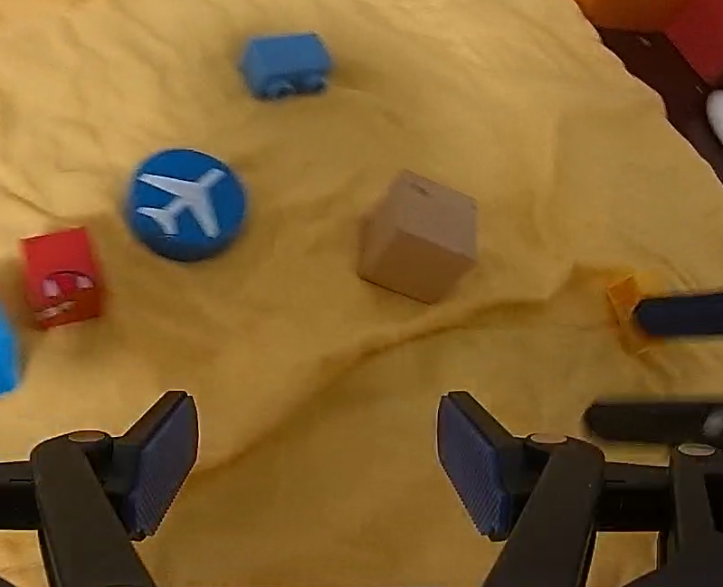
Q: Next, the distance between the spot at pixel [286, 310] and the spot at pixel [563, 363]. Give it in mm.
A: approximately 107 mm
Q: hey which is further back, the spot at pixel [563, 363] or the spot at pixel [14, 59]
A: the spot at pixel [563, 363]
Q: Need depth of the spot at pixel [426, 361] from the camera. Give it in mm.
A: approximately 221 mm
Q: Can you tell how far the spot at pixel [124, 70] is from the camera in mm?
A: approximately 228 mm
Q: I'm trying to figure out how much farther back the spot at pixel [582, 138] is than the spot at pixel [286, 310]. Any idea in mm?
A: approximately 103 mm
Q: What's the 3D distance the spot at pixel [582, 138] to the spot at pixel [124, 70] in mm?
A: approximately 216 mm
